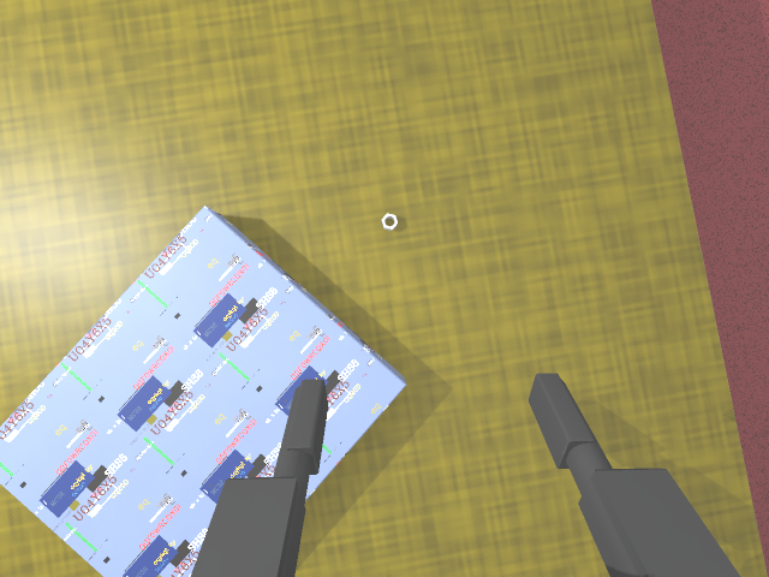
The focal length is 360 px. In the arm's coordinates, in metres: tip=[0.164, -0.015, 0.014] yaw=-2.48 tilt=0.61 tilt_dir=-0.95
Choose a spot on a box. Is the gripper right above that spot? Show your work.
Box: at (184, 402)
Where the gripper would land if lowered vertically: (406, 352)
Gap right in the image ~ -0.133 m
Gap up in the image ~ -0.022 m
Image right, in the arm's axes = (cos(yaw), sin(yaw)) = (cos(-2.48), sin(-2.48)) = (-0.789, -0.614)
Image up, in the arm's axes = (-sin(yaw), cos(yaw)) = (0.614, -0.789)
Move = gap right * image right + gap up * image up = -0.133 * (-0.789, -0.614) + (-0.022) * (0.614, -0.789) = (0.091, 0.099) m
New position = tip + move = (0.164, -0.015) + (0.091, 0.099) = (0.255, 0.084) m
Length of the move = sqrt(0.091**2 + 0.099**2) = 0.134 m
Lined up (within 0.02 m)? 0.134 >= 0.02, so no
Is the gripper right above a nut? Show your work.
Nut: at (391, 216)
Where the gripper would land if lowered vertically: (406, 352)
Gap right in the image ~ -0.008 m
Gap up in the image ~ 0.090 m
Image right, in the arm's axes = (cos(yaw), sin(yaw)) = (cos(-2.48), sin(-2.48)) = (-0.789, -0.614)
Image up, in the arm's axes = (-sin(yaw), cos(yaw)) = (0.614, -0.789)
Move = gap right * image right + gap up * image up = -0.008 * (-0.789, -0.614) + 0.090 * (0.614, -0.789) = (0.062, -0.066) m
New position = tip + move = (0.164, -0.015) + (0.062, -0.066) = (0.226, -0.081) m
Length of the move = sqrt(0.062**2 + (-0.066)**2) = 0.091 m
Lined up (within 0.02 m)? 0.091 >= 0.02, so no
